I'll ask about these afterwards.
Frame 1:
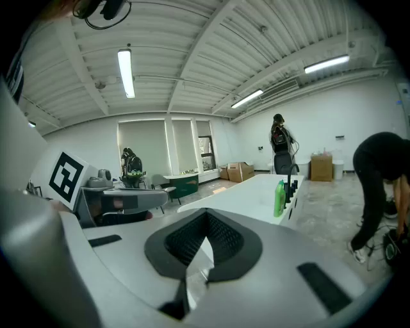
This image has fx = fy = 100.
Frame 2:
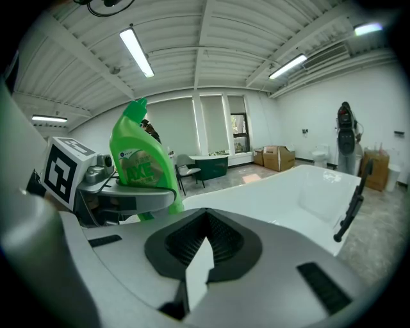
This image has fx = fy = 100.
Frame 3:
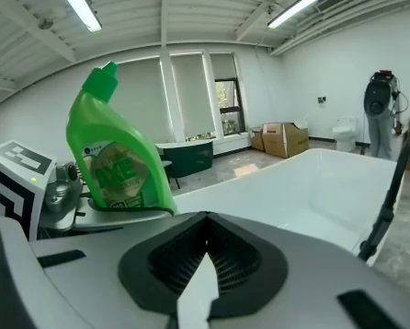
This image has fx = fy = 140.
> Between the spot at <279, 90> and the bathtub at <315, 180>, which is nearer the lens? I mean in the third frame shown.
bathtub at <315, 180>
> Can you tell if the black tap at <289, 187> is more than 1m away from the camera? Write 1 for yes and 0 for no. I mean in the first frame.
0
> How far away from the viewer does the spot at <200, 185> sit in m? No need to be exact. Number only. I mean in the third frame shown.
2.0
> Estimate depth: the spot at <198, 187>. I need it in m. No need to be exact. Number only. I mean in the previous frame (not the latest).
2.1
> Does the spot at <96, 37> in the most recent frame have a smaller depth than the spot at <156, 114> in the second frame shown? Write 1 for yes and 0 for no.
1
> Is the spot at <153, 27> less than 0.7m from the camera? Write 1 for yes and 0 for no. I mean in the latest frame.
0
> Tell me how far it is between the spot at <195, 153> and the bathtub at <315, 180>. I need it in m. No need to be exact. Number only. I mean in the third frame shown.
1.8
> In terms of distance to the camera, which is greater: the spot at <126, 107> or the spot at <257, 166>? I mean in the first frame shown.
spot at <257, 166>
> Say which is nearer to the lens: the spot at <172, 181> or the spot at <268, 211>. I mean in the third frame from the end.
spot at <268, 211>
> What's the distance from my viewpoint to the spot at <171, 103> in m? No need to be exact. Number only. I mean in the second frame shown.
2.7
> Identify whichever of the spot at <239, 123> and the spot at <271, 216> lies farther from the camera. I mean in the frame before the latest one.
spot at <239, 123>
